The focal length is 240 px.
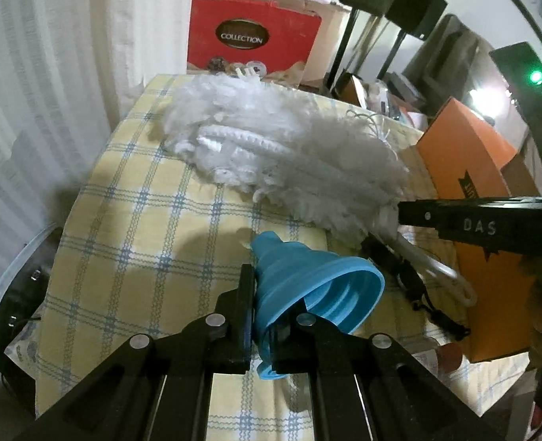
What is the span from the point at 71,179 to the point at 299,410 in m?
0.410

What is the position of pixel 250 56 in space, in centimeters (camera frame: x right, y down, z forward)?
(-4.2, -37.2, 46.8)

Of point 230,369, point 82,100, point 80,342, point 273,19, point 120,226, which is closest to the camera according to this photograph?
point 230,369

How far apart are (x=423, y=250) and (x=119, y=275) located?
0.252 m

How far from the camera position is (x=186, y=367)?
57 mm

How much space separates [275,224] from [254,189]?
0.099ft

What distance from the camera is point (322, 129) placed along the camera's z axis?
0.504ft

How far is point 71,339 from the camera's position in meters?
0.102

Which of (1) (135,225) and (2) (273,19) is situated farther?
(2) (273,19)

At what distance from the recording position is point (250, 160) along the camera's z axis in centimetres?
16.4

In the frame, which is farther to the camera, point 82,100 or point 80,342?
point 82,100

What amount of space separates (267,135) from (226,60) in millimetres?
450

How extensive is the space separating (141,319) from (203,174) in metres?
0.116

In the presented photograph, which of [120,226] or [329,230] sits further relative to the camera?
[329,230]

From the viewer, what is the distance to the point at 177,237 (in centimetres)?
15.5

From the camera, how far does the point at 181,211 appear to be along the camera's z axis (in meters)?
0.165

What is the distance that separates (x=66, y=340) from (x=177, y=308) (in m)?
0.085

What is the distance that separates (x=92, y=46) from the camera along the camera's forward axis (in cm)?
17.6

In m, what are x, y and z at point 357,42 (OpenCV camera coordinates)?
(0.379, -0.747, 0.793)

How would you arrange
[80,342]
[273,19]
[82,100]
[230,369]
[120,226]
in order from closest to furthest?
[230,369], [80,342], [120,226], [82,100], [273,19]

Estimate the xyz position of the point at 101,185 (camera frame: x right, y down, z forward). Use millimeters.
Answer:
(-134, -27, 159)

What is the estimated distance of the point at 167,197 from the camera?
6.58 inches

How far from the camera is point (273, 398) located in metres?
0.118
